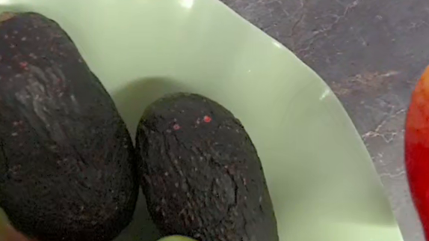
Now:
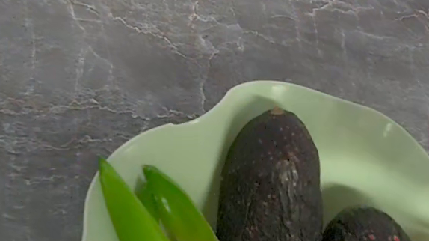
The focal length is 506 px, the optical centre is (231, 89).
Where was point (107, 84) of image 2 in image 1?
out of view
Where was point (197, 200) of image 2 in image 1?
out of view
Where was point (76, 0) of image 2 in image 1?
out of view
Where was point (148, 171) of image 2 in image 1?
out of view
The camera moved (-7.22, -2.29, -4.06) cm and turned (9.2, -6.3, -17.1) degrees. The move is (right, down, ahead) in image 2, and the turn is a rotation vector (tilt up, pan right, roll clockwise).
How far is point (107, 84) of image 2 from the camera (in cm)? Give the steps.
Match in image 1: out of view, so can't triangulate
Depth by eye ≈ 27.5 cm
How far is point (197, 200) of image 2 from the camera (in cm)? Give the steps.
Match in image 1: out of view, so can't triangulate
Depth by eye ≈ 22.8 cm
